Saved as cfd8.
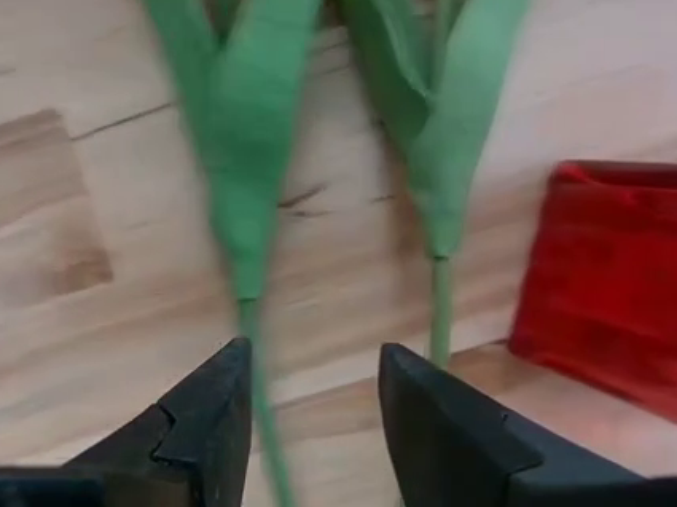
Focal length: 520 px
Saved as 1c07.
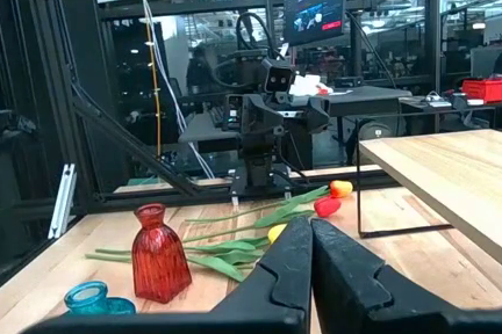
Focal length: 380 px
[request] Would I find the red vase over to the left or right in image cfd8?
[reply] right
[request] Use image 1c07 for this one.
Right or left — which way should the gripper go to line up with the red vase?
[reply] left
